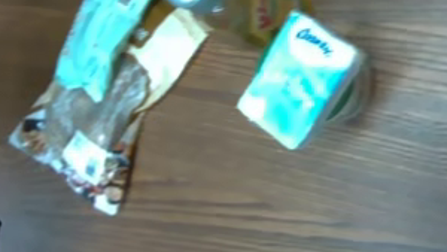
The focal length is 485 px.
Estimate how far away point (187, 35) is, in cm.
46.3
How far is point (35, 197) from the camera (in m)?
0.554
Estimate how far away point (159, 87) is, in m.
0.467
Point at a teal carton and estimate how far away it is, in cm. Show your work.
Location: (296, 81)
Edge pixels: (270, 135), (337, 36)
Apparent span = √((337 − 270)² + (135 − 36)²) = 120 px
Physical span ≈ 7.5 cm
Distance from the camera = focal length × physical span / apparent span = 485 × 7.5 / 120 = 30.3 cm
